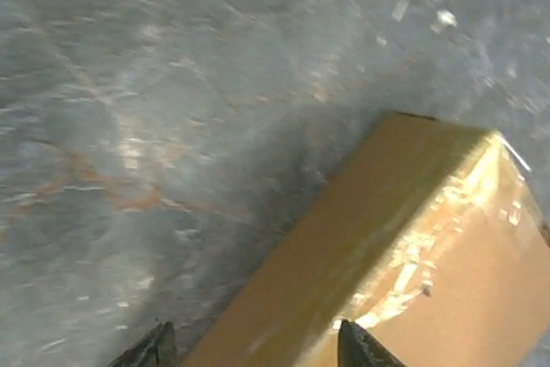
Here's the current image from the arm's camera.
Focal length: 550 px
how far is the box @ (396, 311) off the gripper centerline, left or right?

Measured left/right from the fingertips, the box @ (396, 311) sits 4.5 cm right.

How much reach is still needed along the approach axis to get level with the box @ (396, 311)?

The approach-axis offset between the TCP and the box @ (396, 311) is 2.3 cm.

